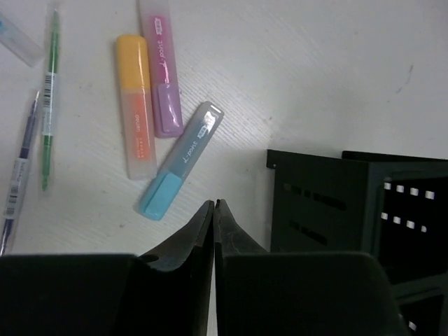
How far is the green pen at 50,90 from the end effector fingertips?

165 mm

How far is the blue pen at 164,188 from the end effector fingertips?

102 mm

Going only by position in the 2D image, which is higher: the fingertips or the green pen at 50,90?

the green pen at 50,90

